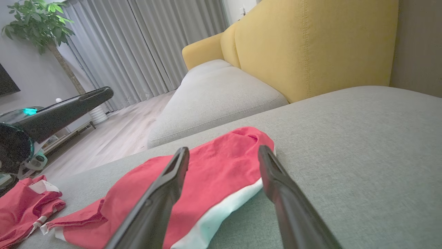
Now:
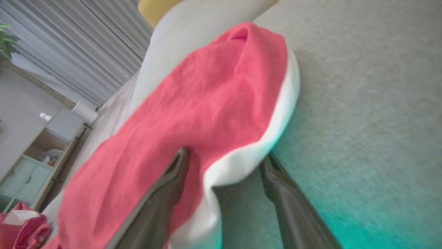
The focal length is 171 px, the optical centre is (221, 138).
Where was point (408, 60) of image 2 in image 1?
[322, 178]
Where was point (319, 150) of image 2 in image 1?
[270, 205]
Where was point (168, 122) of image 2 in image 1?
[204, 166]
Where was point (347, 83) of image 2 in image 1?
[294, 178]
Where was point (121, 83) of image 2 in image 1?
[139, 100]
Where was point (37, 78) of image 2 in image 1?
[71, 68]
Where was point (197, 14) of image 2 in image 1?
[228, 81]
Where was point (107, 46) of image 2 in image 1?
[143, 67]
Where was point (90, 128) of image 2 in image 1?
[93, 127]
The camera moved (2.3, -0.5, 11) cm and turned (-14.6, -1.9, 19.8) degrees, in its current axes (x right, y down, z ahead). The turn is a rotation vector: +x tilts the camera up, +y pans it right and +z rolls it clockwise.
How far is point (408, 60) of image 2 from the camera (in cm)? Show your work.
Same point in image 1: (322, 178)
Lens distortion: too large to triangulate
Depth by eye ≈ 8.8 cm
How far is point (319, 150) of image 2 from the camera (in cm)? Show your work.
Same point in image 1: (270, 205)
Lens distortion: small
With the camera's turn undone = (270, 205) rotated by (14.6, 1.9, -19.8) degrees = (285, 139)
Shift in x = 285 - 319 = -34 px
Pixels from centre = 285 - 221 = 64 px
Depth = (focal length · move right - pixels from centre · move ahead) / shift = (171 · 2.3 - 64 · 11) / (-34) = (393.3 - 704) / (-34) = -310.7 / (-34) = 9.1 cm
